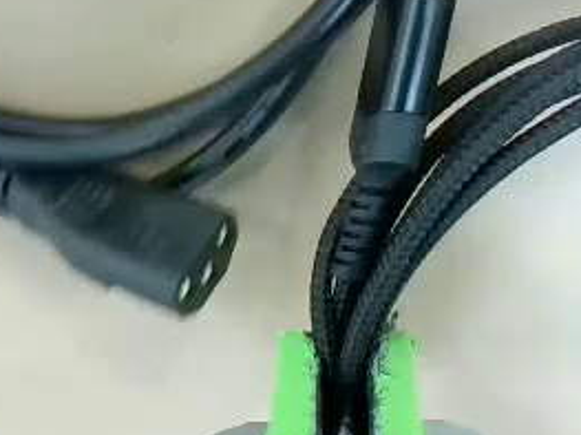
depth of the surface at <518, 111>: 12.8 centimeters
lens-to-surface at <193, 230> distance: 15.1 centimeters
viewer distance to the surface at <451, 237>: 17.7 centimeters
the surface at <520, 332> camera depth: 18.4 centimeters
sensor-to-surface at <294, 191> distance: 17.6 centimeters
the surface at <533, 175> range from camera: 17.0 centimeters
